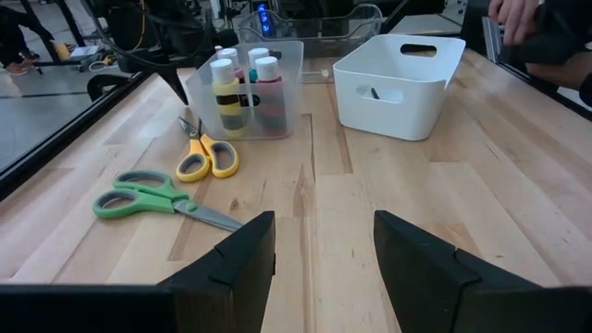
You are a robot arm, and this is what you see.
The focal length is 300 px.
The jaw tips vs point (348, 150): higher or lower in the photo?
The jaw tips are lower in the photo.
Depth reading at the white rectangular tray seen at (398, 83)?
That's 0.335 m.
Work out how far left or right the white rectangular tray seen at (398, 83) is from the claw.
0.100 m right to line up with the white rectangular tray seen at (398, 83).
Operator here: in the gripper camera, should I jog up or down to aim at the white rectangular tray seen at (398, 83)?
Up in the wrist-cam view.
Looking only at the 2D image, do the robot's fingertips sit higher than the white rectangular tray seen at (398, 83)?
No.
